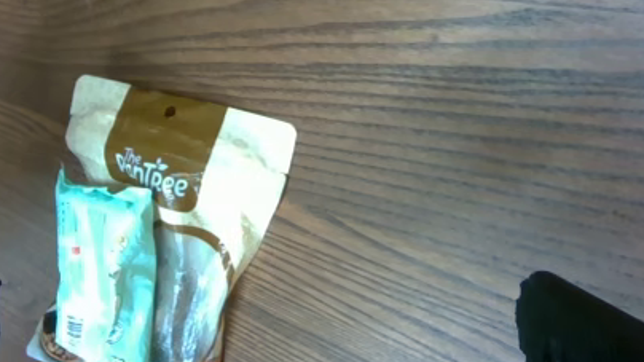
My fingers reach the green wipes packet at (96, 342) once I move 10.9 centimeters to the left, 19.3 centimeters down and 15.6 centimeters forward.
